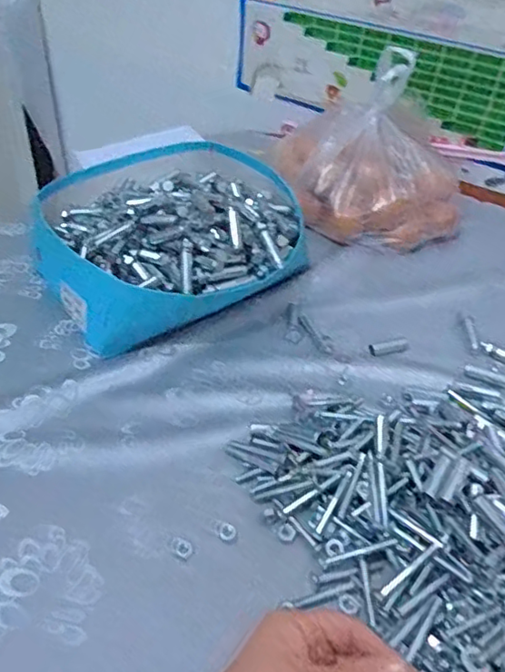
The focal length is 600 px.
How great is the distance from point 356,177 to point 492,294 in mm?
201

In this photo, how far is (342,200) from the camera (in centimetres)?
73.4

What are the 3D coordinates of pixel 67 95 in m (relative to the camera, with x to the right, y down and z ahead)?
(-0.434, -0.563, 1.300)

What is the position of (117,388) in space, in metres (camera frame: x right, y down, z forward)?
(-0.131, 0.049, 0.575)

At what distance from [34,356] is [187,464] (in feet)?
0.66

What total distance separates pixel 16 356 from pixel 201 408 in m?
0.20

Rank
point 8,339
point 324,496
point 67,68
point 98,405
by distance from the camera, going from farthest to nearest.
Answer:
point 67,68, point 8,339, point 98,405, point 324,496

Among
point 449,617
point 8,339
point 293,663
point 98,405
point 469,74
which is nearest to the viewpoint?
point 293,663

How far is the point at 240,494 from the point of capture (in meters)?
0.51

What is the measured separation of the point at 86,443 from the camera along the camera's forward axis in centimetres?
53.4

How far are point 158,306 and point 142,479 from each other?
0.19 meters

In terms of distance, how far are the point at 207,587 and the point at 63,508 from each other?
128 mm

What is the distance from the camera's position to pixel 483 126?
2.792 feet

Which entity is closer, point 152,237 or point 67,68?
point 152,237

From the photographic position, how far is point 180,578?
463mm

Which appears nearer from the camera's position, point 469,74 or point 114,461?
point 114,461

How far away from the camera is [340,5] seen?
0.83m

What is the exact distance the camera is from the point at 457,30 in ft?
2.57

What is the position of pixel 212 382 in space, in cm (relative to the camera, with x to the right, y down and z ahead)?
(-4.2, 4.3, 59.1)

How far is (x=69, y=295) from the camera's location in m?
0.60

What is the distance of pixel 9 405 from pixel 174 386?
156 mm

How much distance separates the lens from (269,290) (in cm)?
68.0
